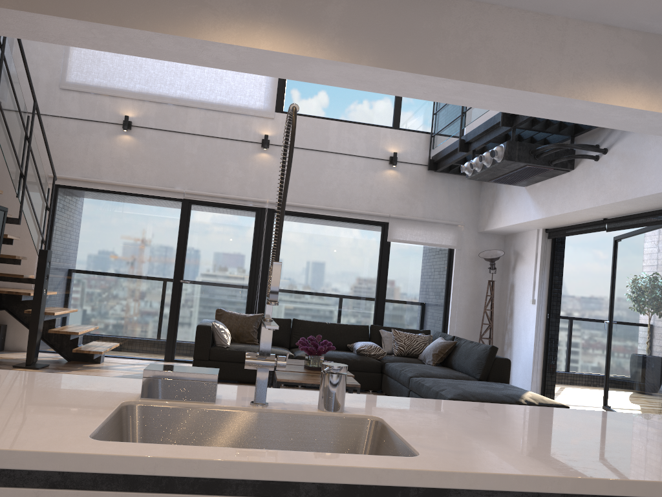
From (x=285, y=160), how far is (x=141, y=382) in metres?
0.83

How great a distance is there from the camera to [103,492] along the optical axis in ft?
3.49

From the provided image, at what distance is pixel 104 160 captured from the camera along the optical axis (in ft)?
23.2

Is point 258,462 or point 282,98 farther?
point 282,98

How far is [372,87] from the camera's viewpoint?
3.25 meters

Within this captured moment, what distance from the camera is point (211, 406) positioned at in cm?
156

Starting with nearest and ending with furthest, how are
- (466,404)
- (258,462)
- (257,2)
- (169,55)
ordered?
(258,462)
(466,404)
(257,2)
(169,55)

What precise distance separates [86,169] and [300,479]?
6.79 m

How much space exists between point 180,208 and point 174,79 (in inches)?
64.1

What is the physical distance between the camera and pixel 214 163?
23.9ft

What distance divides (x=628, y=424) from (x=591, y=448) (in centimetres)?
50

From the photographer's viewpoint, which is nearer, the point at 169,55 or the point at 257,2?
the point at 257,2

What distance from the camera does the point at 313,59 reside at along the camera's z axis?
9.66 feet

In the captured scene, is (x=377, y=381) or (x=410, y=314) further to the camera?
(x=410, y=314)

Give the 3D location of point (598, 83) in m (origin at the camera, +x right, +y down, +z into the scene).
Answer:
(1.47, -0.96, 3.16)

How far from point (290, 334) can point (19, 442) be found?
232 inches

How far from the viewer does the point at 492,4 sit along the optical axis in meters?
3.08

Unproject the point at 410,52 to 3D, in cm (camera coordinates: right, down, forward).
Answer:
(42, -107, 300)

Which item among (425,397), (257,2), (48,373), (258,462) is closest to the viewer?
(258,462)

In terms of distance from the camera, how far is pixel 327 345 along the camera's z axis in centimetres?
509

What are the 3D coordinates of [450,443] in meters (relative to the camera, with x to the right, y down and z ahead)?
(0.29, 0.45, 1.39)

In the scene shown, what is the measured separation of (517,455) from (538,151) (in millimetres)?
4612

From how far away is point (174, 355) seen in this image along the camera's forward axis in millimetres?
7181
